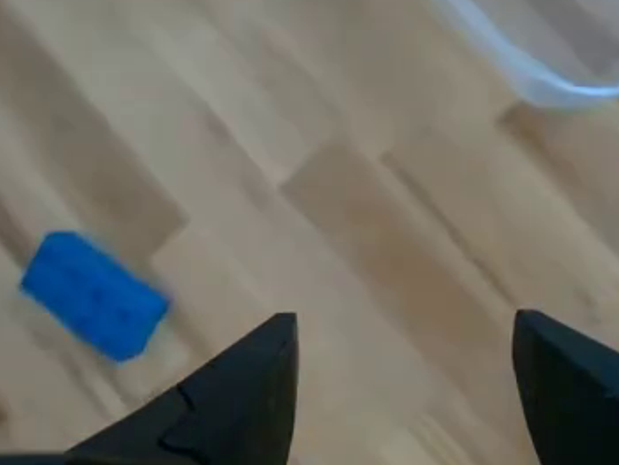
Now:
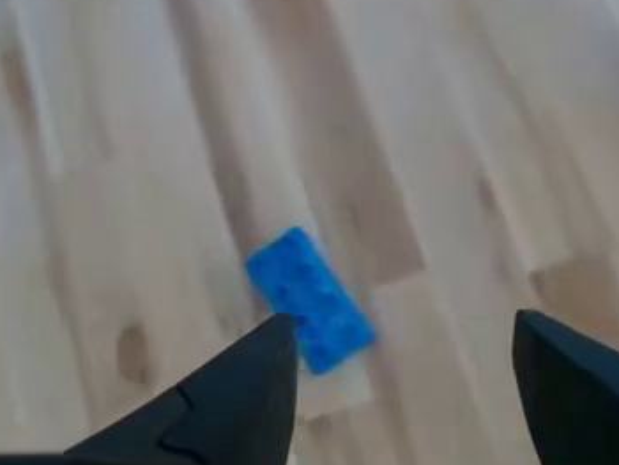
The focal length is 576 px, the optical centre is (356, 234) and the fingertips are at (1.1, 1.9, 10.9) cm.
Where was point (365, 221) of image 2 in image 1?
[119, 198]
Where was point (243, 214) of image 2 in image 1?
[14, 237]
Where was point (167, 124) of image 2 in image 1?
out of view
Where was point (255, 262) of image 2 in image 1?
[33, 275]
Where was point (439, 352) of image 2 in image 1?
[229, 293]
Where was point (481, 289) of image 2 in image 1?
[245, 218]
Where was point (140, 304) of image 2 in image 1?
out of view
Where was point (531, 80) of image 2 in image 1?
out of view
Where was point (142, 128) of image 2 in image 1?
out of view
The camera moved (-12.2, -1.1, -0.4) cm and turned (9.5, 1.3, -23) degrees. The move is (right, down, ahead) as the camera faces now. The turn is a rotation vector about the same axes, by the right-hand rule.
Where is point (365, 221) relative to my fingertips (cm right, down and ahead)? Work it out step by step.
Match in image 1: (119, 198)
Lens distortion: small
Without the rotation = (119, 198) rotated by (-9.5, -1.3, 23) degrees = (120, 199)
Shift in x = 120 − 365 = -245 px
Pixels from centre = 120 − 356 = -236 px
Depth = (focal length × move right − pixels from centre × move ahead) ÷ shift = (576 × (-12.2) − (-236) × (-0.4)) ÷ (-245) = (-7027.2 − 94.4) ÷ (-245) = -7121.6 ÷ (-245) = 29.1 cm
Right of the camera = (x − centre x) × depth ÷ focal length = (365 − 356) × 29.1 ÷ 576 = 0.5 cm
Down from the camera = (y − centre y) × depth ÷ focal length = (221 − 234) × 29.1 ÷ 576 = -0.7 cm
Offset = (right, down, depth) − fingertips = (0.5, -0.7, 29.1) − (1.1, 1.9, 10.9) = (-0.6, -2.6, 18.2) cm
Is that point where the fingertips would close? no
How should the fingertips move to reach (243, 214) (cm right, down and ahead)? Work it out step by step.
Match in image 1: (14, 237)
Lens distortion: small
Without the rotation = (14, 237) rotated by (-9.5, -1.3, 23) degrees = (6, 193)
Shift in x = 6 − 243 = -237 px
Pixels from centre = 6 − 356 = -350 px
Depth = (focal length × move right − pixels from centre × move ahead) ÷ shift = (576 × (-12.2) − (-350) × (-0.4)) ÷ (-237) = (-7027.2 − 140) ÷ (-237) = -7167.2 ÷ (-237) = 30.2 cm
Right of the camera = (x − centre x) × depth ÷ focal length = (243 − 356) × 30.2 ÷ 576 = -5.9 cm
Down from the camera = (y − centre y) × depth ÷ focal length = (214 − 234) × 30.2 ÷ 576 = -1.0 cm
Offset = (right, down, depth) − fingertips = (-5.9, -1.0, 30.2) − (1.1, 1.9, 10.9) = (-7.0, -2.9, 19.3) cm
Is that point where the fingertips would close? no
